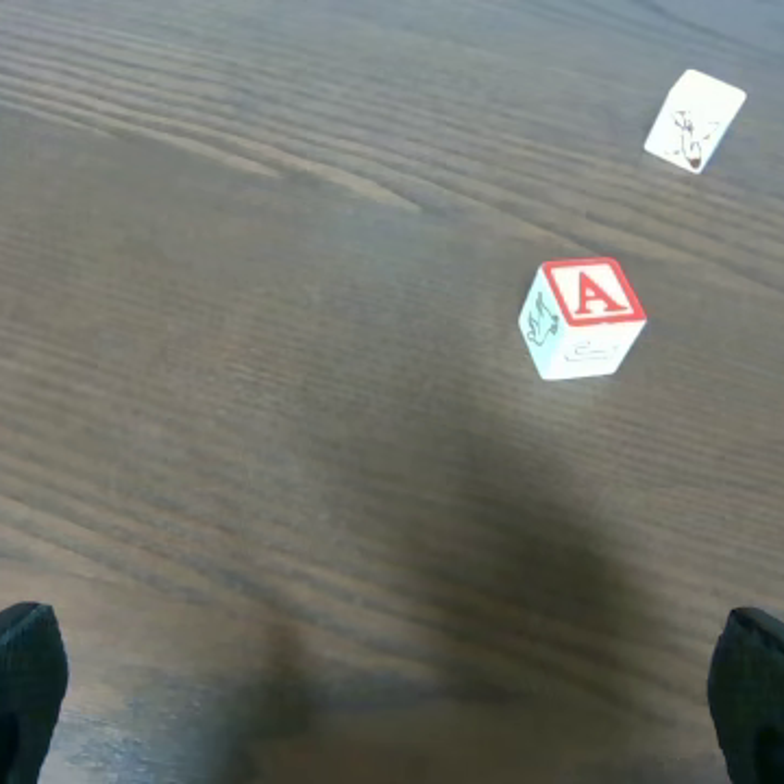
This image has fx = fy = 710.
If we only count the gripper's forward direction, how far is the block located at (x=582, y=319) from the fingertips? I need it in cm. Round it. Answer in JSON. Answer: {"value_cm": 15}
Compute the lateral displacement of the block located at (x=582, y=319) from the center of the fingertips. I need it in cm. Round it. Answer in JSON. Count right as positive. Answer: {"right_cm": 7}
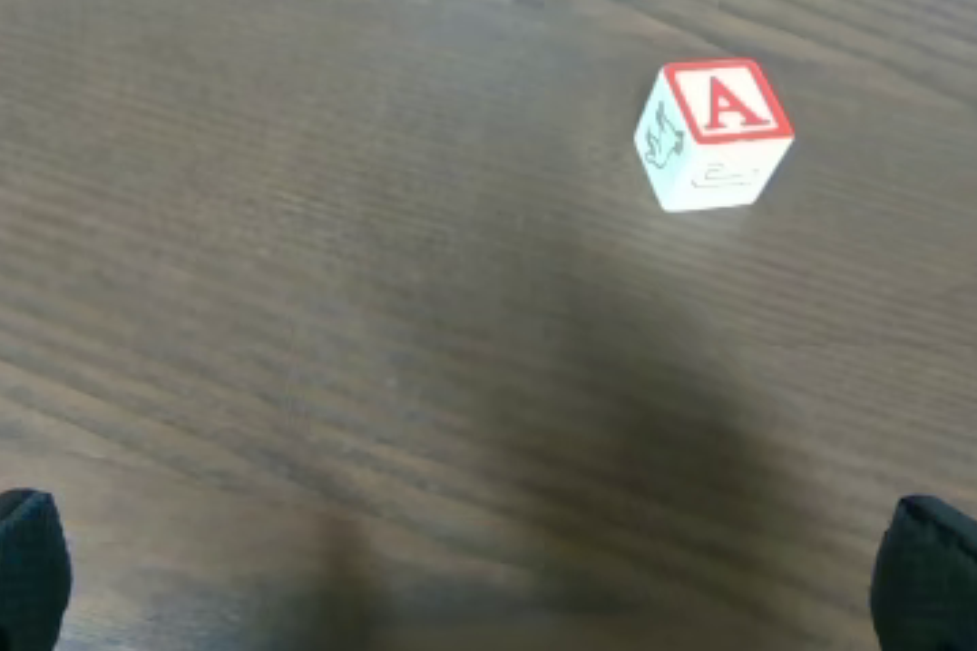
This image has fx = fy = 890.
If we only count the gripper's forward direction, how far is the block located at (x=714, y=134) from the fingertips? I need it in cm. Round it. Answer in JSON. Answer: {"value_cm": 15}
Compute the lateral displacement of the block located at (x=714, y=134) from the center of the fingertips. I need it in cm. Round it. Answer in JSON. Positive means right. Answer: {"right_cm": 7}
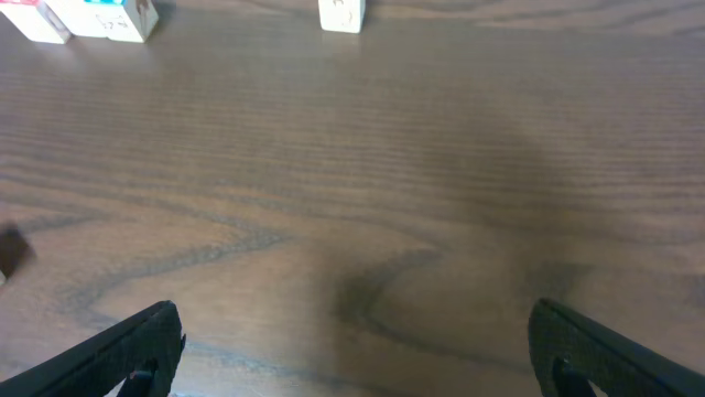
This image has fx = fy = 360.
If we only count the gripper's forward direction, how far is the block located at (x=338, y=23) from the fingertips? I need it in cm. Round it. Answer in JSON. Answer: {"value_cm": 22}
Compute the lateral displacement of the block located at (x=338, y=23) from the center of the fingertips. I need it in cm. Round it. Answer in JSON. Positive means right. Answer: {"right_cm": -1}
